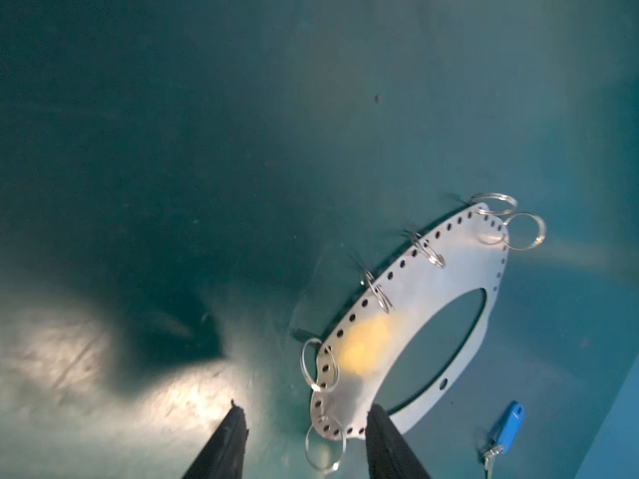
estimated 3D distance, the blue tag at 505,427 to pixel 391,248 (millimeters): 240
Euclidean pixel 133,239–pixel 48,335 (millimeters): 37
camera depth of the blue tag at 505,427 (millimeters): 253
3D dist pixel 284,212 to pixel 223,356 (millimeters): 61
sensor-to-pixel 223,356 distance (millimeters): 105
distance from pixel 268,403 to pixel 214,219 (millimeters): 83
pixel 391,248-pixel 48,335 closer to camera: pixel 48,335
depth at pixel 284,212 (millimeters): 110
